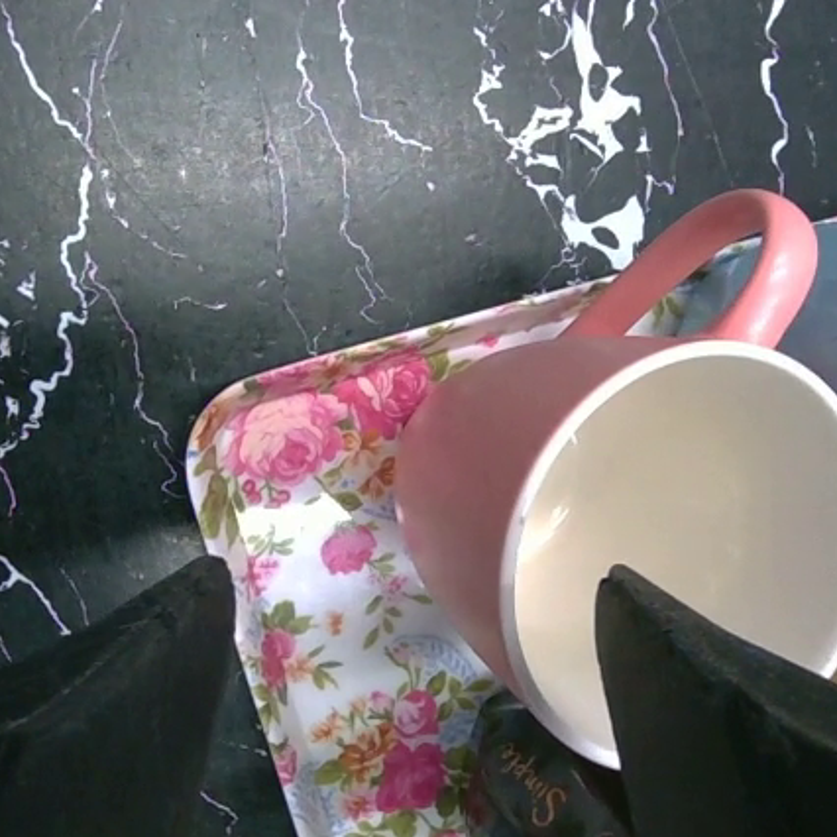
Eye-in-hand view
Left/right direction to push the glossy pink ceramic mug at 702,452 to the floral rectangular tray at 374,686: left.
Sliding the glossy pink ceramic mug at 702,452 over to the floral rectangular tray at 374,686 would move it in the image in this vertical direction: down.
